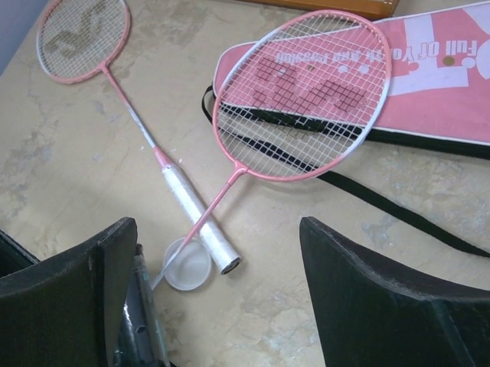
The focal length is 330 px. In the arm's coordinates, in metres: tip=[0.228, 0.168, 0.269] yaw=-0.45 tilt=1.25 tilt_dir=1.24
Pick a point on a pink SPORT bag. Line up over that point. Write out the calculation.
Pink SPORT bag: at (462, 107)
Spot straight below the gripper: (297, 271)
Error right in the image ≈ 0.188 m
Error up in the image ≈ 0.158 m
Image right, in the arm's axes = (cos(yaw), sin(yaw)) = (cos(-0.45), sin(-0.45)) = (0.900, -0.435)
Image up, in the arm's axes = (-sin(yaw), cos(yaw)) = (0.435, 0.900)
Move = error right × image right + error up × image up = 0.188 × (0.900, -0.435) + 0.158 × (0.435, 0.900) = (0.238, 0.060) m
Goal = tip + move = (0.228, 0.168) + (0.238, 0.060) = (0.466, 0.228) m
Distance to move = √(0.238² + 0.060²) = 0.245 m
Lined up before moving (within 0.02 m)? 0.245 ≥ 0.02, so no
